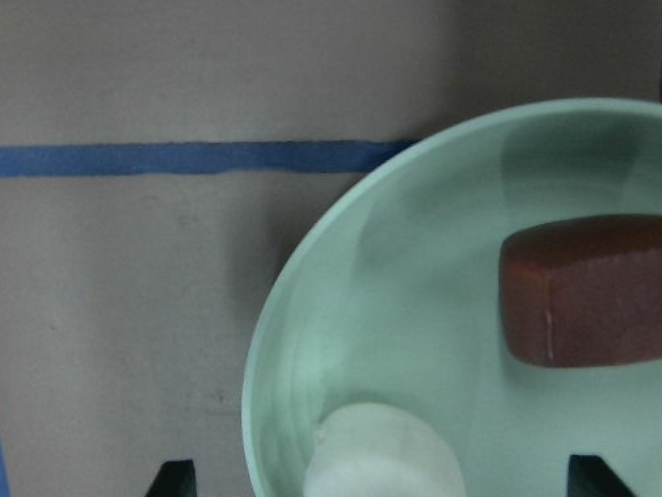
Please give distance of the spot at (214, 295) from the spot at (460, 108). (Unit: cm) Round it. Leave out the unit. 10
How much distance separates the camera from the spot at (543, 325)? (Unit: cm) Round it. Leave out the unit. 16
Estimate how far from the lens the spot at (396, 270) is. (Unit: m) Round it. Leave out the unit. 0.20
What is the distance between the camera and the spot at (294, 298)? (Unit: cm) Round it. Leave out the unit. 19
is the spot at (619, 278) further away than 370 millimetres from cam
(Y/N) N
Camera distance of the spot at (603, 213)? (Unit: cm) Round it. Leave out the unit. 19
